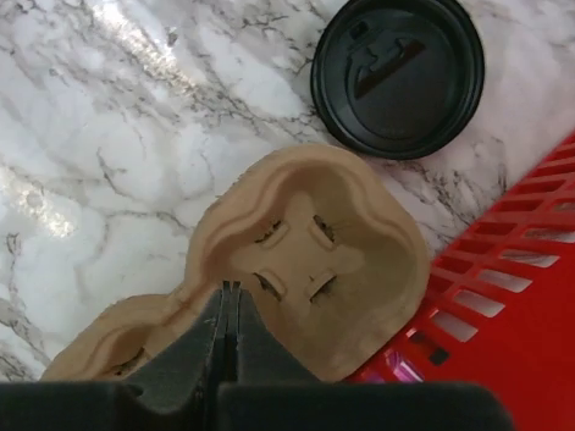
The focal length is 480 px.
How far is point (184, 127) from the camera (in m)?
0.28
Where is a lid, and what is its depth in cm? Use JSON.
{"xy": [399, 64], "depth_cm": 26.4}
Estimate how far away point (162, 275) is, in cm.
29.2
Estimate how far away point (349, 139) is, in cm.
26.1
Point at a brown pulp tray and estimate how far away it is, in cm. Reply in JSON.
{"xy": [329, 255], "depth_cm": 26.7}
